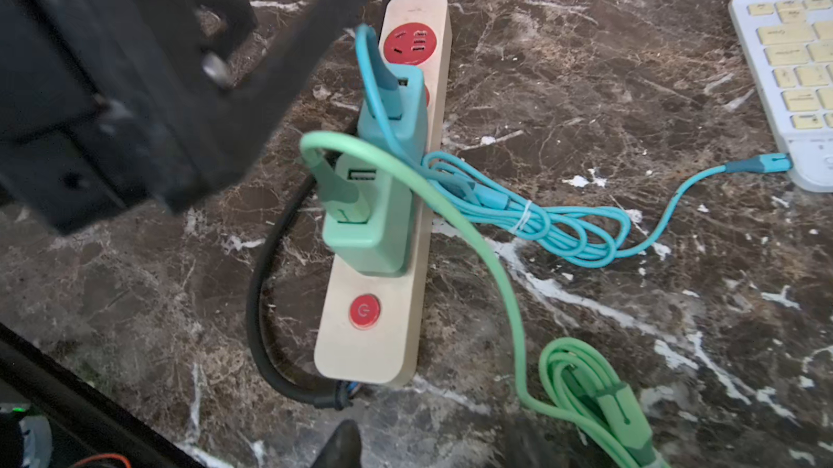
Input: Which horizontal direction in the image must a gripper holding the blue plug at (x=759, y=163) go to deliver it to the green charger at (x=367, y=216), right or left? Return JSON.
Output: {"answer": "left"}
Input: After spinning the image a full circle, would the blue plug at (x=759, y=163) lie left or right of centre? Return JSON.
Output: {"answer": "right"}
